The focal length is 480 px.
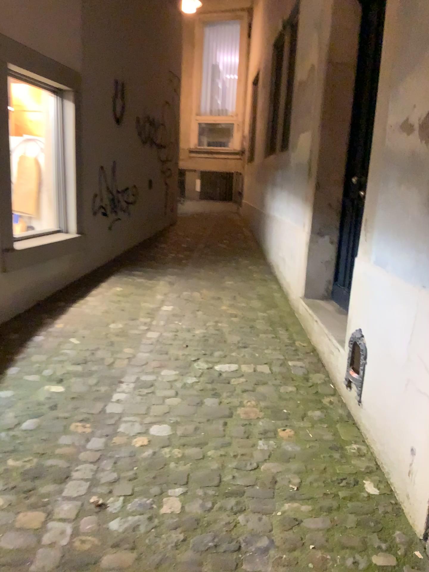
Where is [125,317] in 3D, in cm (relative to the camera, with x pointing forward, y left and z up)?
(336, 62, -26)

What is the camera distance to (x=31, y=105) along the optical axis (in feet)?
13.4

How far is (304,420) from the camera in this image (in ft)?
7.27

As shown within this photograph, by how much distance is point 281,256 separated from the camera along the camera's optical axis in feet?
14.0

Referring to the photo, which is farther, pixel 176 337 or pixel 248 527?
pixel 176 337

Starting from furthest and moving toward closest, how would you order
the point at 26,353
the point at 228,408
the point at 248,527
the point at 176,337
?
1. the point at 176,337
2. the point at 26,353
3. the point at 228,408
4. the point at 248,527

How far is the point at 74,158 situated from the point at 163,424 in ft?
8.64

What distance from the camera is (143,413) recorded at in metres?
2.23

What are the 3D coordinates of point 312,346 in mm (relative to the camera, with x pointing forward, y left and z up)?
(3010, -627, -421)

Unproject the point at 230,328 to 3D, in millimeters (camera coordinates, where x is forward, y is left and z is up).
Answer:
(3242, -112, -332)

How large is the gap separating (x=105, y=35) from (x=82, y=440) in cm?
379

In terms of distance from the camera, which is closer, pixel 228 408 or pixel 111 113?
pixel 228 408

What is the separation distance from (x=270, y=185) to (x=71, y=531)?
13.2 ft

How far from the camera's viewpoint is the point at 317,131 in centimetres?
323

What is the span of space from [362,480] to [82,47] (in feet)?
12.5

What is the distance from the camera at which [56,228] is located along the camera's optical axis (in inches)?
162

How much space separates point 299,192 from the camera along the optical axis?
3.67 m

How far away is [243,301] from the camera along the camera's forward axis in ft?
12.4

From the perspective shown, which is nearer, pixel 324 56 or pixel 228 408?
pixel 228 408

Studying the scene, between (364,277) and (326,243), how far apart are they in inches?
48.3

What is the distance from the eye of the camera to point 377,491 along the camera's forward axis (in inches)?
69.4

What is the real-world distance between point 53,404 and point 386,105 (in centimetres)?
200

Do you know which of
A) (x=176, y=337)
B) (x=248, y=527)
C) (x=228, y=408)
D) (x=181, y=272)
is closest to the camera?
(x=248, y=527)
